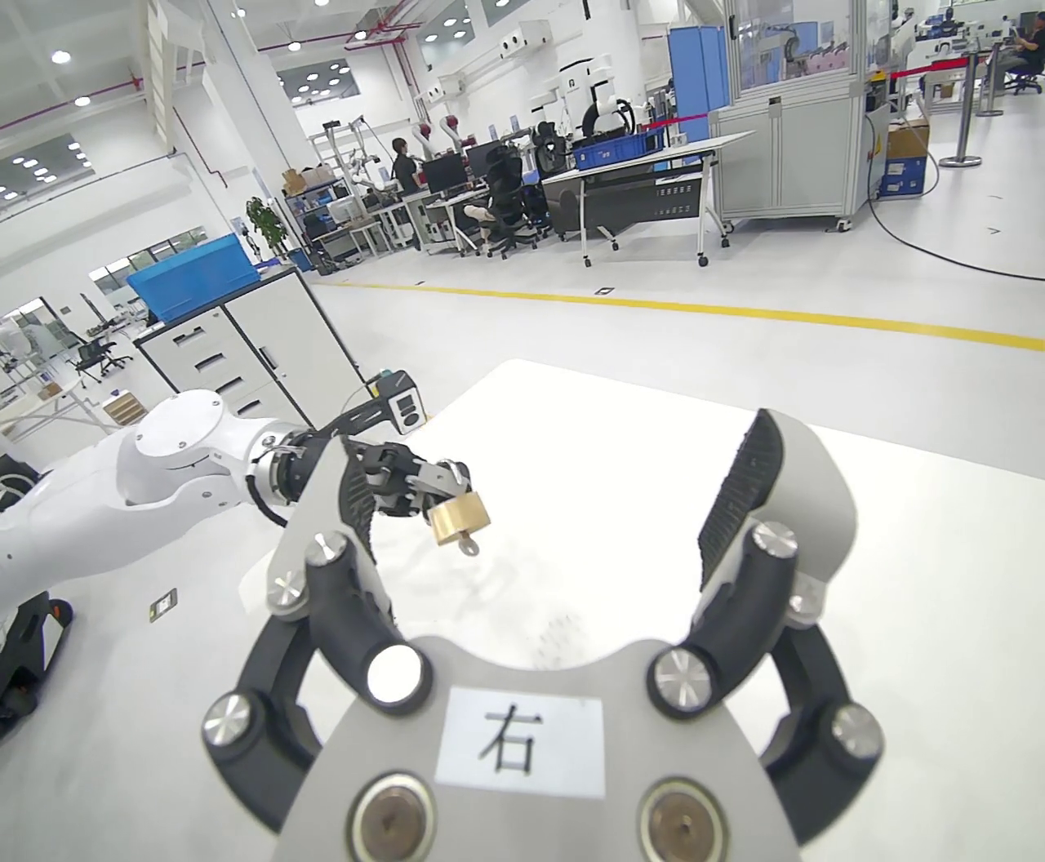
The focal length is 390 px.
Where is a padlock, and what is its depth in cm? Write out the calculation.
Position in the image: (458, 517)
Opposite edges: (435, 538), (487, 515)
Size in pixels = √((487 - 435)² + (538 - 515)²) = 57 px
Physical size ≈ 4.6 cm
Distance = focal length × physical size / size in pixels = 390 × 4.6 / 57 = 31.5 cm
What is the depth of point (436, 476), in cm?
32.5
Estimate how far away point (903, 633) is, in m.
0.278
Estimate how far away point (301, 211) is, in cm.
554.0
